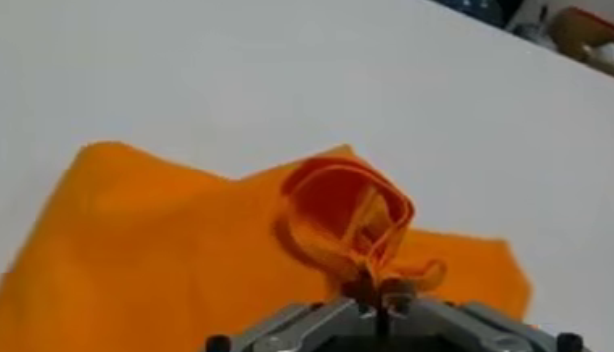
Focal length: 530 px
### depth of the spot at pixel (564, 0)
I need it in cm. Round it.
It's roughly 215cm from the lens.

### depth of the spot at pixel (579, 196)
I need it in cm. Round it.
It's roughly 50cm from the lens.

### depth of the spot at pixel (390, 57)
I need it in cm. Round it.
It's roughly 53cm from the lens.

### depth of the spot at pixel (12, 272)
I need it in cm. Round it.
It's roughly 27cm from the lens.

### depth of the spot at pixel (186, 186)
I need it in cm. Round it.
It's roughly 32cm from the lens.

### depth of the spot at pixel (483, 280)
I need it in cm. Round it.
It's roughly 37cm from the lens.

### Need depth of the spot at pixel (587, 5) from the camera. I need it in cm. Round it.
The spot at pixel (587, 5) sits about 216cm away.

